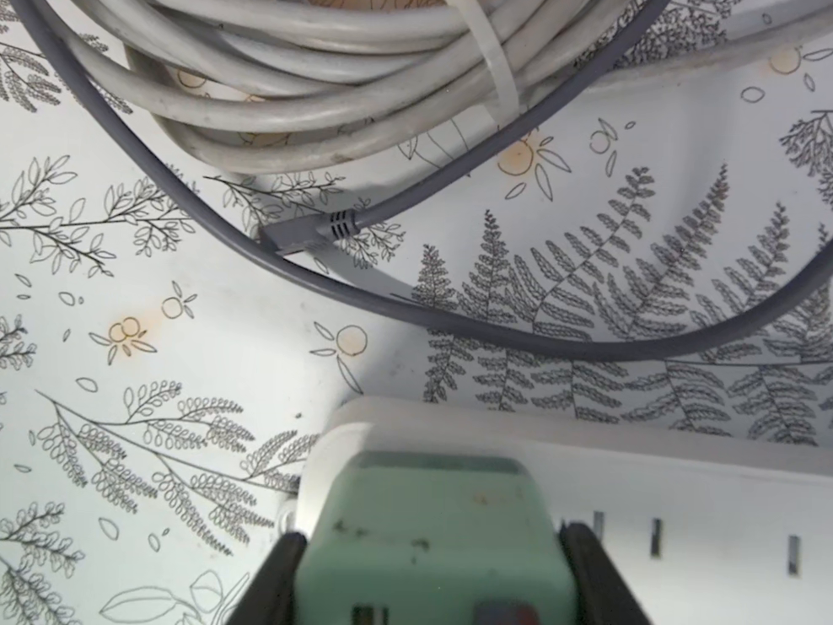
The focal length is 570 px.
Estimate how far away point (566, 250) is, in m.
0.16
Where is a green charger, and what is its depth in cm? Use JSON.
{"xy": [432, 539], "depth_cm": 7.8}
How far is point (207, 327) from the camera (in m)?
0.16
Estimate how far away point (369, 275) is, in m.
0.16
